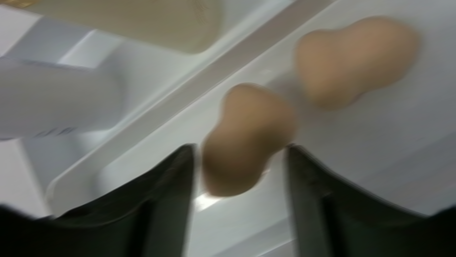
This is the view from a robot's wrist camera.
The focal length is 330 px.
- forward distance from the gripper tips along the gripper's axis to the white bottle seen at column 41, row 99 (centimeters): 3.3
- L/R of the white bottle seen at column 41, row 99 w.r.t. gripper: left
